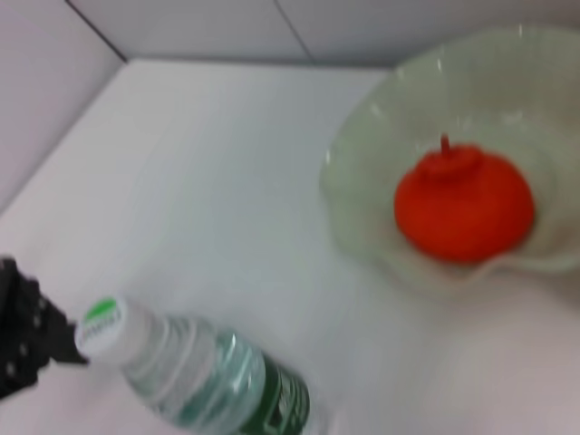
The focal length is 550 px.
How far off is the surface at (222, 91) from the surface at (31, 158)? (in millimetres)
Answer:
323 mm
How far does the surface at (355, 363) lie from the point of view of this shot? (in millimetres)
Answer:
378 mm
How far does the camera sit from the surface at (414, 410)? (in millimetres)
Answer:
341 mm
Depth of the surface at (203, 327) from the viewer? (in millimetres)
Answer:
291 mm
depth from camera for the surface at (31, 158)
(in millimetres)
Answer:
789 mm
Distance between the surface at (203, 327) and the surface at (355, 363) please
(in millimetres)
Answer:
132 mm
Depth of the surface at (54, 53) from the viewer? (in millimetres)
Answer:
780 mm
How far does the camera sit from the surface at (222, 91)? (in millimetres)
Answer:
661 mm
